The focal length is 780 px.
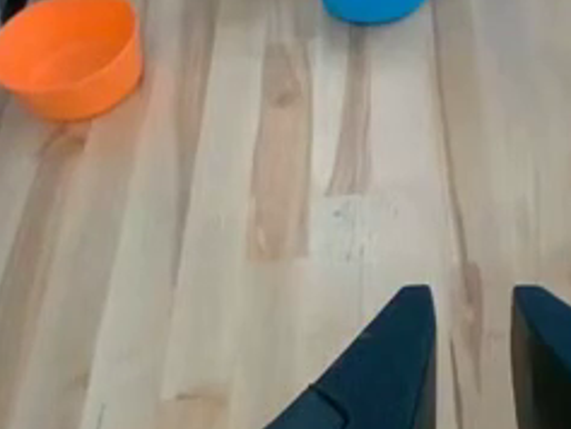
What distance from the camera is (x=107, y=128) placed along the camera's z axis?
63.5 centimetres

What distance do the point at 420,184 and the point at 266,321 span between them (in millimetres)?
141

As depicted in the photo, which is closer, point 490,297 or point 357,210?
point 490,297

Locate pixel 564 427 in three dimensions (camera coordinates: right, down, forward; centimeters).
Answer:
(2.9, 2.2, 7.9)

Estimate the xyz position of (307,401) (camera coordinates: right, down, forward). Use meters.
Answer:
(0.002, 0.017, 0.073)

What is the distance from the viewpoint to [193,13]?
70.1cm

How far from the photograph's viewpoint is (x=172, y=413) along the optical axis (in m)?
0.477

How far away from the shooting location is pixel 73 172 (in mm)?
613

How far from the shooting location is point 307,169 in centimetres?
56.5

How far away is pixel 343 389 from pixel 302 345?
16.24 inches

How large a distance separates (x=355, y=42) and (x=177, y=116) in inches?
6.05

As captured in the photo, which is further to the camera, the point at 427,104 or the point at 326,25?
the point at 326,25

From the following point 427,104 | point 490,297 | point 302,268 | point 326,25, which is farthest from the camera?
point 326,25

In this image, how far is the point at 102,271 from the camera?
55.2 centimetres

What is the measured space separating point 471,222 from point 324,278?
0.103 m

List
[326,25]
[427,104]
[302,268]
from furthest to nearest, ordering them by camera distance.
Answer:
[326,25]
[427,104]
[302,268]

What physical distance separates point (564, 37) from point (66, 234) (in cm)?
40.0

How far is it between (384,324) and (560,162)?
0.467m

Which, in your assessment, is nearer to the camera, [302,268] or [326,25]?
[302,268]

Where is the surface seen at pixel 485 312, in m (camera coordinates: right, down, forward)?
(0.122, 0.059, 0.466)

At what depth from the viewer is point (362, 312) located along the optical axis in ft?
1.594

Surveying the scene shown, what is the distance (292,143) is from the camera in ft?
1.918

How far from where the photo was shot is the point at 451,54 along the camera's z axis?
605 mm
